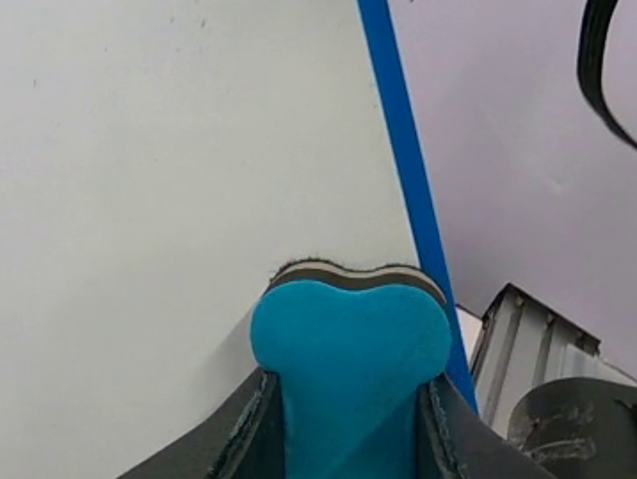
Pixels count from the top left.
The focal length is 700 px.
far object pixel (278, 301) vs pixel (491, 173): pixel (491, 173)
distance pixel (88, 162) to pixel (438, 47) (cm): 43.1
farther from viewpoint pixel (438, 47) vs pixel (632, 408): pixel (438, 47)
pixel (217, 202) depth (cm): 14.2
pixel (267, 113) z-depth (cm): 13.8
